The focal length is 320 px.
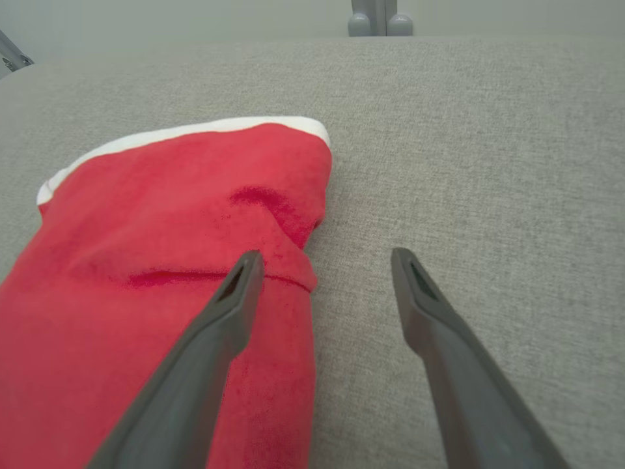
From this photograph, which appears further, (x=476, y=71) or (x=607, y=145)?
(x=476, y=71)

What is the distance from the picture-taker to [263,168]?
127 millimetres

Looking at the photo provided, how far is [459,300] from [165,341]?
4.40 inches

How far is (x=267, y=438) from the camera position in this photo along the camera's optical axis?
9.8 centimetres

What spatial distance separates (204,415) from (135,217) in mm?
98

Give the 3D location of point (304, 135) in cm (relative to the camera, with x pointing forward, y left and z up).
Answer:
(14.3, 0.3, 4.4)

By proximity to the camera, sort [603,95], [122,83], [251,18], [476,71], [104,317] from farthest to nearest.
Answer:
[251,18] > [122,83] > [476,71] > [603,95] > [104,317]

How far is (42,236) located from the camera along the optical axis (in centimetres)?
14.6

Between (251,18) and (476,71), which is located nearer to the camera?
(476,71)

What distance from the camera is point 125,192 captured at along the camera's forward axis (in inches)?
5.56

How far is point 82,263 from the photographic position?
132 millimetres

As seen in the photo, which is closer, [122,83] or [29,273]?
[29,273]

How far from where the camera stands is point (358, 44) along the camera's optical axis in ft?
0.828

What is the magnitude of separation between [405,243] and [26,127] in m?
0.371

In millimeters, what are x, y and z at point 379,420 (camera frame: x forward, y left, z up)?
(116, -25, -67)

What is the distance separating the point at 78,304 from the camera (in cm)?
12.6

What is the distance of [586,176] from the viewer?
0.476ft

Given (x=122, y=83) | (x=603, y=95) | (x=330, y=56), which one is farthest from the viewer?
(x=122, y=83)

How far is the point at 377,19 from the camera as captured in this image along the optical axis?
0.519 meters

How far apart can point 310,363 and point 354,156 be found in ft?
0.375

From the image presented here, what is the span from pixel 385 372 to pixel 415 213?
7.3cm

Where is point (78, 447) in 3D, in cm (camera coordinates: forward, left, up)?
(10.6, 7.9, -7.2)

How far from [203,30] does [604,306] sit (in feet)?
2.548
